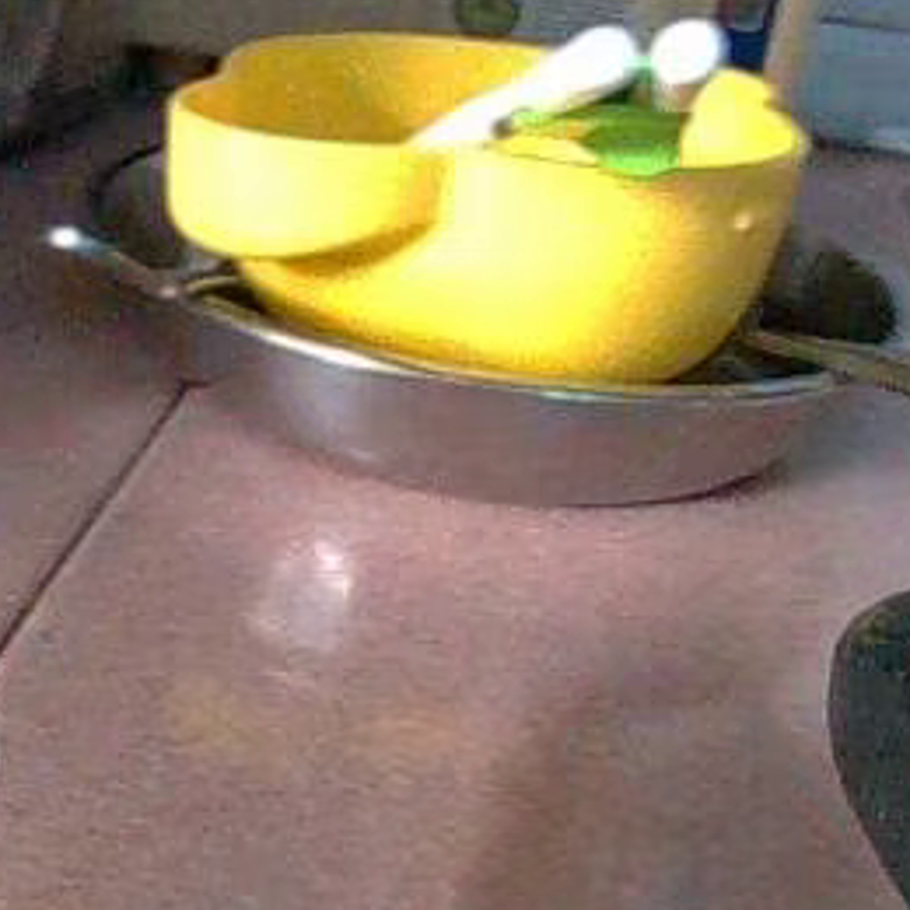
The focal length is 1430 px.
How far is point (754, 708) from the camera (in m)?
0.207
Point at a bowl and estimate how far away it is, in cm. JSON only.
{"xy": [456, 257], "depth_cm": 22.3}
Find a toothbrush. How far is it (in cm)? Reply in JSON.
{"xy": [596, 64], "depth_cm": 27.7}
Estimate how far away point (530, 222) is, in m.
0.219
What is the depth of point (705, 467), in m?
0.252
